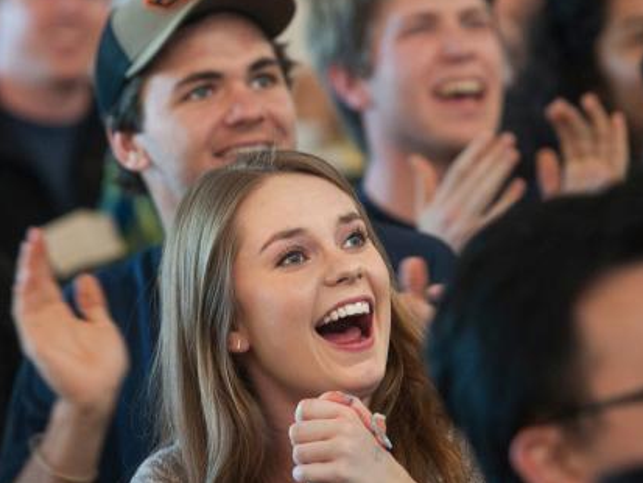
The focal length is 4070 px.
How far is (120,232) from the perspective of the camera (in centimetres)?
1049

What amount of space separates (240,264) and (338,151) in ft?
17.2

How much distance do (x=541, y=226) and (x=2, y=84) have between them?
690cm

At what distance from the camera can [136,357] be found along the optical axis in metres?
6.96

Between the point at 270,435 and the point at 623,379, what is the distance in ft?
6.17

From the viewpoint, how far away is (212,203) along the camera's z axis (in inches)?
232

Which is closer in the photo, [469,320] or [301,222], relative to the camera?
[469,320]

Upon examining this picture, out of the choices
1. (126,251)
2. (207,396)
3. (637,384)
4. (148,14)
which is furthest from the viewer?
(126,251)

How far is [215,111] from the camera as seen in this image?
7.33 meters

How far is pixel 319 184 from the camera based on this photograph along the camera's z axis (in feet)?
19.5

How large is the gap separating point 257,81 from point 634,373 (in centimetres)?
353

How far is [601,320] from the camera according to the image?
400cm

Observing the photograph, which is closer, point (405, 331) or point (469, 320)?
point (469, 320)

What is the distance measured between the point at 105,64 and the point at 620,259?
3745mm

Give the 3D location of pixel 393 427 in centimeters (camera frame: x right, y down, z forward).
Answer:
(10, 27, 583)

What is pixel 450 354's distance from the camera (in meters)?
4.12

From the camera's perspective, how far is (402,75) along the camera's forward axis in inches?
332

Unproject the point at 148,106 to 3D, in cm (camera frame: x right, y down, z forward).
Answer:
(-32, -25, 748)

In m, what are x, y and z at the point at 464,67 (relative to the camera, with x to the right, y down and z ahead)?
(0.29, -0.36, 8.35)

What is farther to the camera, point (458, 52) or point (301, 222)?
point (458, 52)

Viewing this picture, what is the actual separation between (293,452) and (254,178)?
0.73 m

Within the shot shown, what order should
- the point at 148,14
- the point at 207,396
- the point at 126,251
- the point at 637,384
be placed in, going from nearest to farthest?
the point at 637,384, the point at 207,396, the point at 148,14, the point at 126,251

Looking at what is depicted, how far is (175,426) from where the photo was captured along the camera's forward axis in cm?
579
